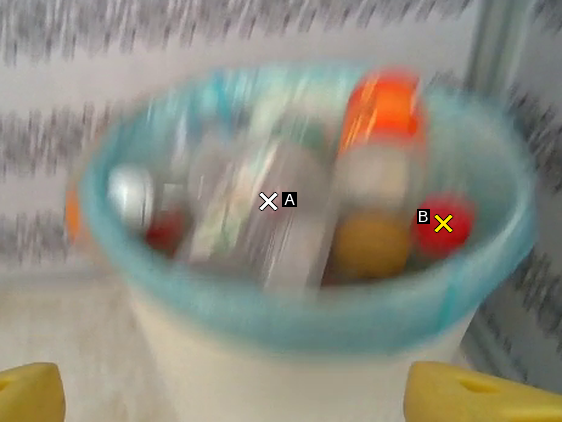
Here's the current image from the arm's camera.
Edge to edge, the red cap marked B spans 1.1 inches.
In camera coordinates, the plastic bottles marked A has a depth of 10.1 inches.
